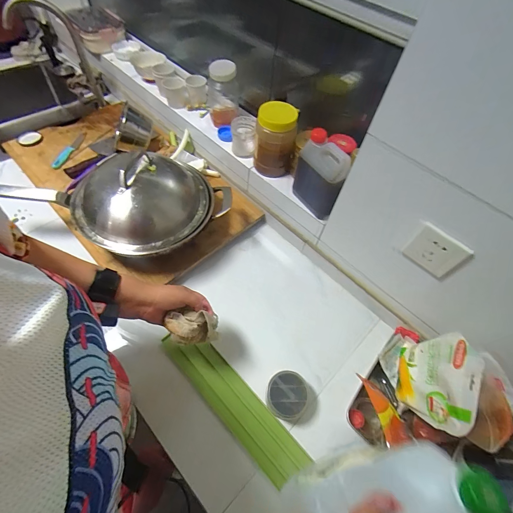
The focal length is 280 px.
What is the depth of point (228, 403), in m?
0.57
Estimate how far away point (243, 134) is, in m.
0.74
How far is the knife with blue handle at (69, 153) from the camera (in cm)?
89.5
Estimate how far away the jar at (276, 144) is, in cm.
70.7
